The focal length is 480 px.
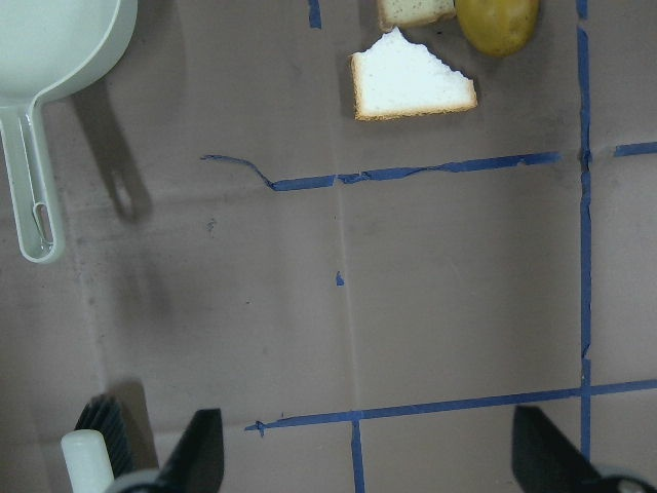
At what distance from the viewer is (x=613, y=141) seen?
0.442m

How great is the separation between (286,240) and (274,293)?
5.3 cm

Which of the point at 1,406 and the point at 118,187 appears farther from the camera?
the point at 1,406

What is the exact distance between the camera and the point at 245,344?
47.2 centimetres

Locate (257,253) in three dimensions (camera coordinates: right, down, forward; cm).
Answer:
(-7.0, 0.6, 45.6)

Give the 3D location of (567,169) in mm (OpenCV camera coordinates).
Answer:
(221, -72, 446)

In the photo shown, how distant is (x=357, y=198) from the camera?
44.9 cm

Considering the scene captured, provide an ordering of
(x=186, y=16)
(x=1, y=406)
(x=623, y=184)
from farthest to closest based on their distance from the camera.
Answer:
(x=1, y=406)
(x=623, y=184)
(x=186, y=16)

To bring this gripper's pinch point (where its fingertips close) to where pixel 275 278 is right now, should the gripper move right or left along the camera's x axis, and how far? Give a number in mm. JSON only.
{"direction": "left", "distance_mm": 65}

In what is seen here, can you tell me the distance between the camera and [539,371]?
48.1 cm

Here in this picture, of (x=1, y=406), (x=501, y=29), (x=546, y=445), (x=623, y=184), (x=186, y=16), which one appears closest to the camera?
(x=546, y=445)

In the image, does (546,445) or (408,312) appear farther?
(408,312)

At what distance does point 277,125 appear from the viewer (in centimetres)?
43.6

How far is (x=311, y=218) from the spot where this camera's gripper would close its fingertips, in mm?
305

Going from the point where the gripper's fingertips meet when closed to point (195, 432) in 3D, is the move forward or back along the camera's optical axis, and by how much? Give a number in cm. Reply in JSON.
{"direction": "back", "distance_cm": 3.1}

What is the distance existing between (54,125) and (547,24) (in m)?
0.453

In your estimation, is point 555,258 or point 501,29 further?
point 555,258

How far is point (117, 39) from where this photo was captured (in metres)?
0.382

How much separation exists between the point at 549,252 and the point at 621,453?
236 millimetres

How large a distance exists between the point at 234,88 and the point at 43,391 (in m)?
0.356

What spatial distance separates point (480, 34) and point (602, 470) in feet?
1.498

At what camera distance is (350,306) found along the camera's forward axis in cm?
46.7

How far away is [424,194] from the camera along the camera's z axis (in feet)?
1.473

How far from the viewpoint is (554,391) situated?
486 millimetres

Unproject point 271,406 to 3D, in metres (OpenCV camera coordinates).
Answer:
(-0.060, 0.162, 0.484)

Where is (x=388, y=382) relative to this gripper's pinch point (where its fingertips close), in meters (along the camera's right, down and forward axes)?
(0.047, 0.079, 0.321)

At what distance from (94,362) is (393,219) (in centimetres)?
32.6
